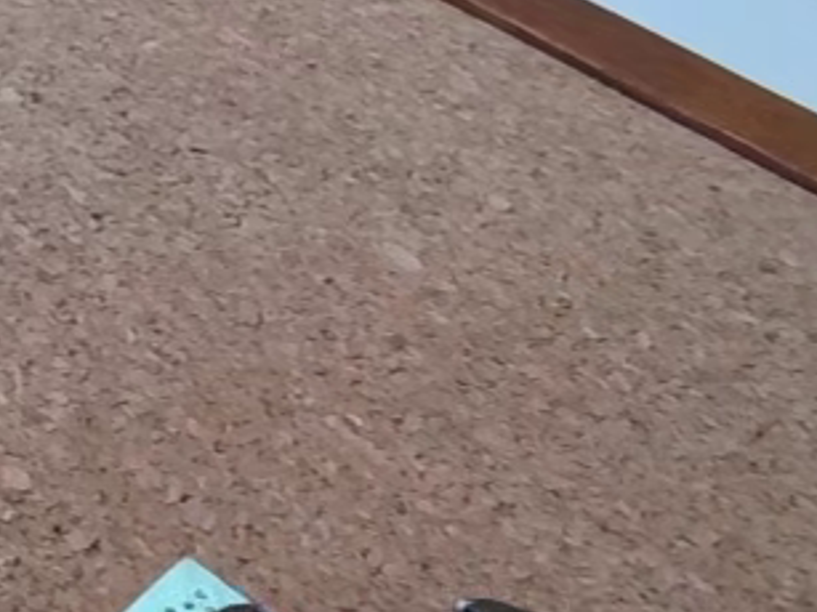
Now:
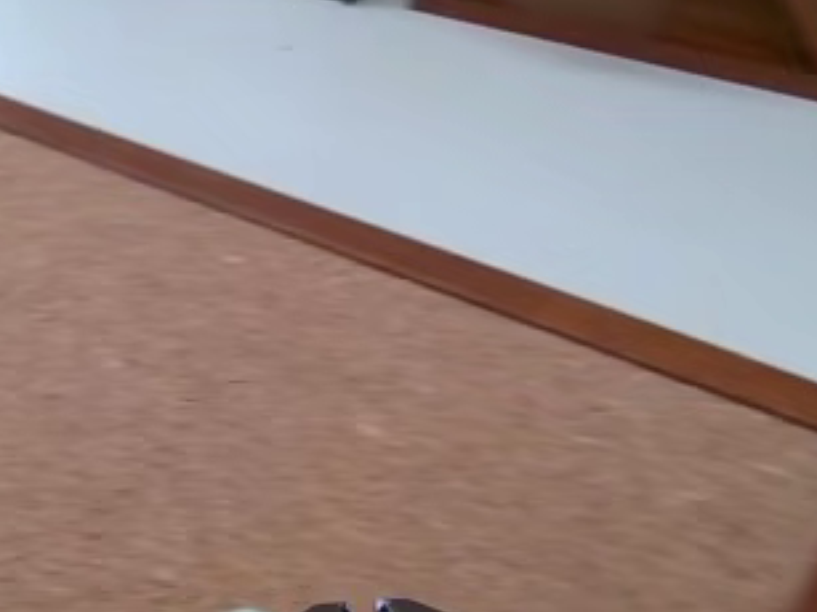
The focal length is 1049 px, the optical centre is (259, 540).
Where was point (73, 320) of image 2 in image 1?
out of view
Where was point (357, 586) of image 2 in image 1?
[343, 538]
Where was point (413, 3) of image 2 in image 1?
out of view
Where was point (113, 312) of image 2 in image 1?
[23, 15]
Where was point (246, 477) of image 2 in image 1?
[186, 316]
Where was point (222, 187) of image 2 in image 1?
out of view
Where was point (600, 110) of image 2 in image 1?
out of view
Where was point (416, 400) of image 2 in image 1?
[481, 216]
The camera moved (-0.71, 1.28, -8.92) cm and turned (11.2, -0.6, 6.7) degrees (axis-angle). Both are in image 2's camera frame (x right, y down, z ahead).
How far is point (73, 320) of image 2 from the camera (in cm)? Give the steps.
Match in image 1: out of view, so can't triangulate
Depth by eye ≈ 27.5 cm
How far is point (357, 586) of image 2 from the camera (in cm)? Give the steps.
Match in image 1: (343, 538)
Lens distortion: small
With the camera's turn undone = (343, 538) rotated by (-11.2, 0.6, -6.7) degrees = (367, 734)
Shift in y = 734 − 586 = 148 px
Pixels from centre = 734 − 540 = 194 px
Depth = (focal length × move down − pixels from centre × move ahead) ÷ shift = (1049 × 1.28 − 194 × (-8.92)) ÷ 148 = (1342.72 − (-1730.48)) ÷ 148 = 3073.2 ÷ 148 = 20.8 cm
